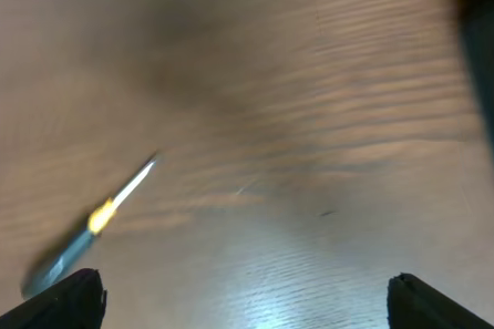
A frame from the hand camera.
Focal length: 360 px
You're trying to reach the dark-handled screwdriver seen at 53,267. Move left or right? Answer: left
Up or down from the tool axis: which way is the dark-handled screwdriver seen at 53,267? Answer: down
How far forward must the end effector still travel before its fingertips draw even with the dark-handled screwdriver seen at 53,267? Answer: about 144 mm
